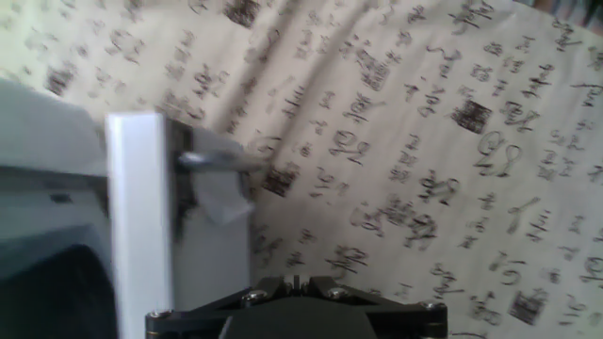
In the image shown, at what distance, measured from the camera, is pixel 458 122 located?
492 millimetres

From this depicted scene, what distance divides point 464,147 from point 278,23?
0.260m

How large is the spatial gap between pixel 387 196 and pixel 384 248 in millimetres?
60

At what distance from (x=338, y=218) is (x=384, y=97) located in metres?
0.152

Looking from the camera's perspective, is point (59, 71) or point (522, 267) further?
point (59, 71)

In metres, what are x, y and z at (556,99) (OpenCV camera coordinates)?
(0.285, -0.075, 0.484)

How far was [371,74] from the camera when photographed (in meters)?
0.497

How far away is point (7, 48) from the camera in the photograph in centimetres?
52.4

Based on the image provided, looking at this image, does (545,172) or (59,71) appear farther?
(59,71)

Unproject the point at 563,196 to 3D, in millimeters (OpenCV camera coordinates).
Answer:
(293, 35, 483)

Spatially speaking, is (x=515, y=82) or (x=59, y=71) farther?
(x=59, y=71)

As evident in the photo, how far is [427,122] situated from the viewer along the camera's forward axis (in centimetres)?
49.4

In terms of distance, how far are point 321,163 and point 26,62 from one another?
0.382m

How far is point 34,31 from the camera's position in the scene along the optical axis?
52.3cm

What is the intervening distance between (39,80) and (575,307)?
684 mm

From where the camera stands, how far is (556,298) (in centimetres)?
48.2

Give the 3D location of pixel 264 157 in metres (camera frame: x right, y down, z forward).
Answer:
(-0.047, -0.009, 0.501)

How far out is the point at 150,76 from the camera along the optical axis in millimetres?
514

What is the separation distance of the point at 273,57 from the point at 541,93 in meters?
0.309

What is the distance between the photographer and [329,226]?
19.66 inches

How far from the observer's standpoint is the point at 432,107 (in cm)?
49.4
